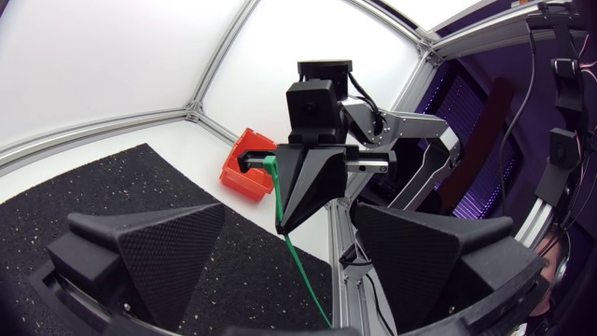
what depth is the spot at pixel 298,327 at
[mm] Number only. 273
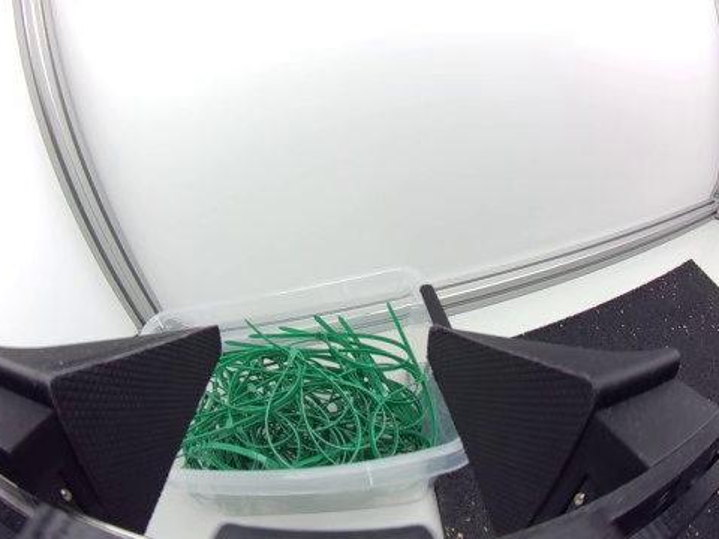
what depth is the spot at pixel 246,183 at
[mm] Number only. 399
